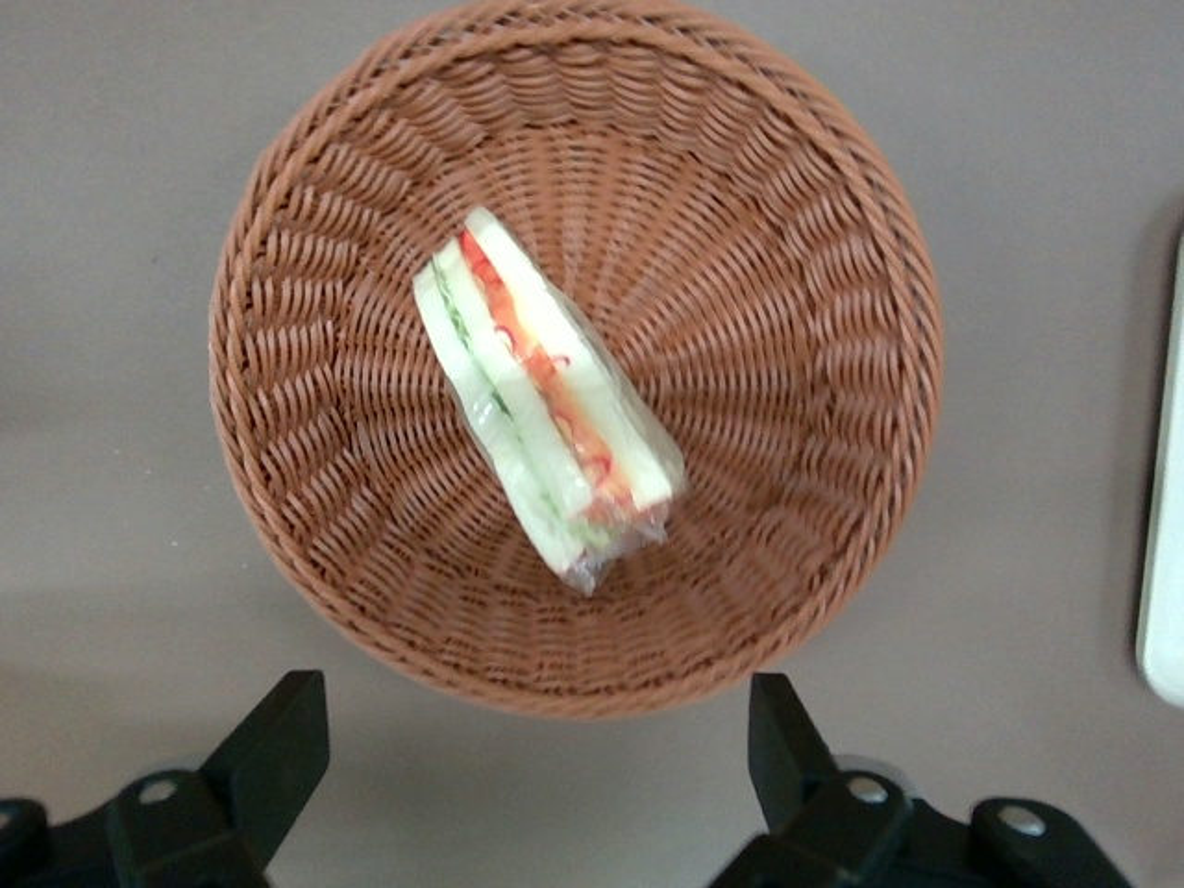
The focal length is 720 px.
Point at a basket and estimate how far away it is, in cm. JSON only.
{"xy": [801, 485], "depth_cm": 33.2}
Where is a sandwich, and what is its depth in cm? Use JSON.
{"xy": [546, 402], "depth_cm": 24.3}
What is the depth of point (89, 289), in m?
0.33
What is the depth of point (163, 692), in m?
0.38
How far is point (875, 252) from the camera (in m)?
0.28
